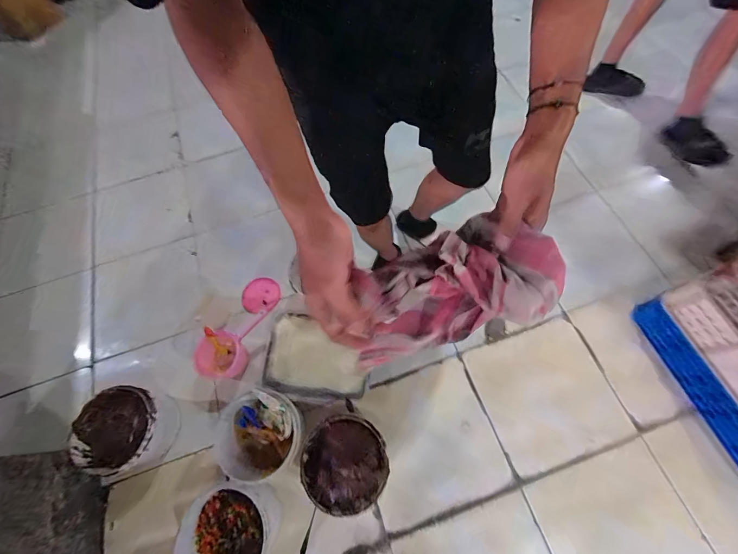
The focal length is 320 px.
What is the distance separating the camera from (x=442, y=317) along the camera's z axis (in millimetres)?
422

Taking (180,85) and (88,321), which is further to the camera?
(180,85)

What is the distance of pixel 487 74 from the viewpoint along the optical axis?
0.53 meters

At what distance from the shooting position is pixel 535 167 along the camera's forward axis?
0.34 metres

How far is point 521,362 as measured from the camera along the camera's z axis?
1.06 metres

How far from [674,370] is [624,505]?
0.43m

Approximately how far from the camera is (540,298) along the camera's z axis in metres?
0.34

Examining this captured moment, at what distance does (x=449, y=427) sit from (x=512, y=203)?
85.1cm

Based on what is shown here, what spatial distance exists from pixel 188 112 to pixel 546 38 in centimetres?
168.6

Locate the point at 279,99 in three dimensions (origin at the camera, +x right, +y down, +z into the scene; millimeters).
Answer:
(-100, -197, 356)

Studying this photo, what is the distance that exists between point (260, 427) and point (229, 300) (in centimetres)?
58.7

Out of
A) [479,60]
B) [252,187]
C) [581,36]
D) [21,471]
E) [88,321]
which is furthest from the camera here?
[252,187]

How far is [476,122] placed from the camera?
574 millimetres

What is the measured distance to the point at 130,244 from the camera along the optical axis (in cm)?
128.4

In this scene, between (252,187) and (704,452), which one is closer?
(704,452)

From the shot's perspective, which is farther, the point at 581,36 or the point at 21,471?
the point at 21,471

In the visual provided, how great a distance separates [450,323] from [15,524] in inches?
44.48

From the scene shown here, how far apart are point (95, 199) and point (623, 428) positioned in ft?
6.88

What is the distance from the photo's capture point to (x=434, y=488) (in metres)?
0.93

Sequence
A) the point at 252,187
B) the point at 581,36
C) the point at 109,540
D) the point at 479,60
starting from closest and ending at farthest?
1. the point at 581,36
2. the point at 479,60
3. the point at 109,540
4. the point at 252,187

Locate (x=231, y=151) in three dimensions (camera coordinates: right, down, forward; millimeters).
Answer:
(-645, -589, 1507)

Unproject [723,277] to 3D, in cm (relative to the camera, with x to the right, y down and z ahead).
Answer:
(88.1, 0.2, 79.7)

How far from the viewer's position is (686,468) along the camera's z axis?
3.076ft
